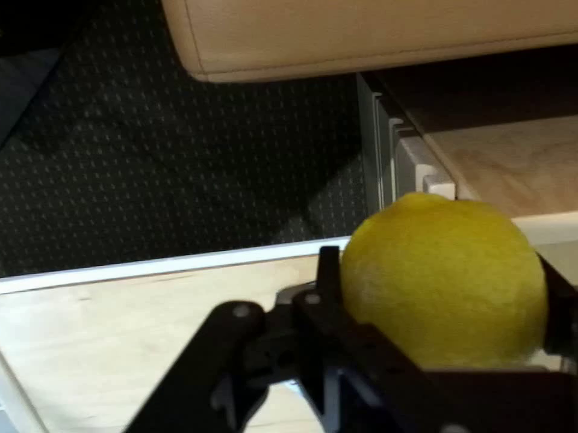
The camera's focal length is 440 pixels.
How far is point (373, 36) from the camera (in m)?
0.242
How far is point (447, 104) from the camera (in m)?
0.477
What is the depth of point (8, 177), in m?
0.988
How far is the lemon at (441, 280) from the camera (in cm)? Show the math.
Real size: about 6.1 cm
Edge pixels: (342, 282), (544, 278)
Size in the image = sqrt((544 - 342)^2 + (282 - 278)^2) = 202 px
Distance from the camera = focal length * real size / size in the image = 440 * 6.1 / 202 = 13.3 cm
